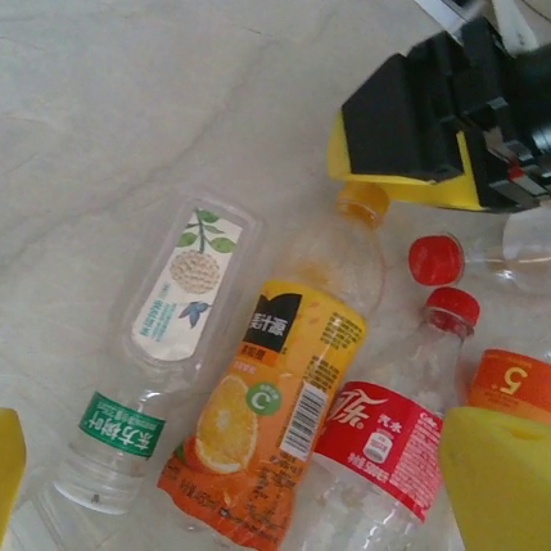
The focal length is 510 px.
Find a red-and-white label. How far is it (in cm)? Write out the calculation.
Position in the image: (379, 434)
Opposite edges: (368, 479), (413, 401)
Size in pixels = sqrt((413 - 368)^2 + (479 - 401)^2) = 90 px
True size: about 4.4 cm
Depth = focal length * true size / size in pixels = 510 * 4.4 / 90 = 24.9 cm
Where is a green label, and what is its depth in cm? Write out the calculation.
Position in the image: (116, 425)
Opposite edges: (85, 411), (157, 442)
Size in pixels = sqrt((157 - 85)^2 + (442 - 411)^2) = 78 px
True size: about 3.7 cm
Depth = focal length * true size / size in pixels = 510 * 3.7 / 78 = 24.2 cm
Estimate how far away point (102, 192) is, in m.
0.312
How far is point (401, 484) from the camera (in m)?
0.236
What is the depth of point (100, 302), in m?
0.294
